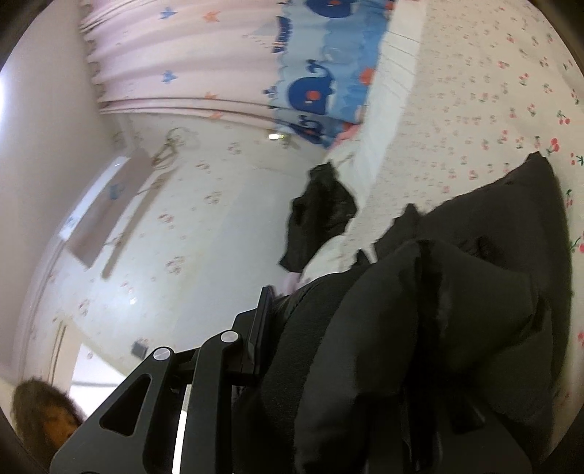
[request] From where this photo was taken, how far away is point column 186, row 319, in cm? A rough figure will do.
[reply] 109
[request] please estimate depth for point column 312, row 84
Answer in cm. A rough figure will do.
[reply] 88
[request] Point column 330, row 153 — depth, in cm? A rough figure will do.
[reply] 111
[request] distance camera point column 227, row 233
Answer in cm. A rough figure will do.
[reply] 136
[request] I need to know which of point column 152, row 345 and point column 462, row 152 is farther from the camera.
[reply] point column 152, row 345
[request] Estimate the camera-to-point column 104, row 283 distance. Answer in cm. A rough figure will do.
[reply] 108
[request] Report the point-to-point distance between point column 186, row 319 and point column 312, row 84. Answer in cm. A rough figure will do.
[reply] 138
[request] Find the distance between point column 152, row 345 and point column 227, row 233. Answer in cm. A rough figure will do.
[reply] 83
